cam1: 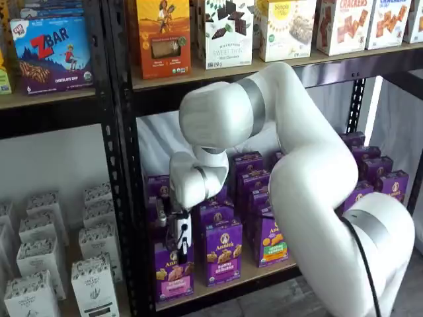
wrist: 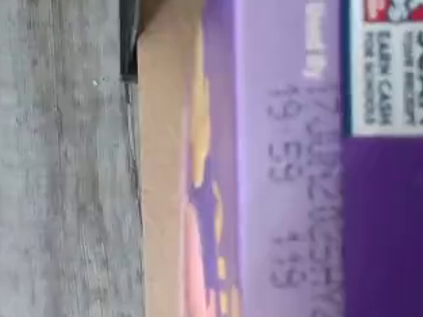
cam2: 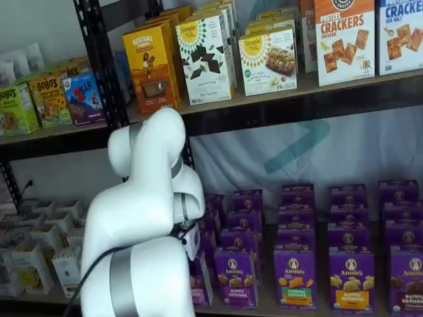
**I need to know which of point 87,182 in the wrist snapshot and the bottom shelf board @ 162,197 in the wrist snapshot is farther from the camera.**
point 87,182 in the wrist snapshot

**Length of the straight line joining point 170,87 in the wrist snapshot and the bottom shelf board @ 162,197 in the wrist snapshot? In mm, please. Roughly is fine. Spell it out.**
forty-one millimetres

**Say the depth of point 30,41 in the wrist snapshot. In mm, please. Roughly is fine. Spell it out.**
three hundred sixty-five millimetres

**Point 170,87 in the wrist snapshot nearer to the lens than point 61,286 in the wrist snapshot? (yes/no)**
yes

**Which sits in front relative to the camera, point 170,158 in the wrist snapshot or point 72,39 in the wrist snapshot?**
point 170,158 in the wrist snapshot

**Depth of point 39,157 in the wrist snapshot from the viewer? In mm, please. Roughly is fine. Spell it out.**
three hundred sixty-four millimetres

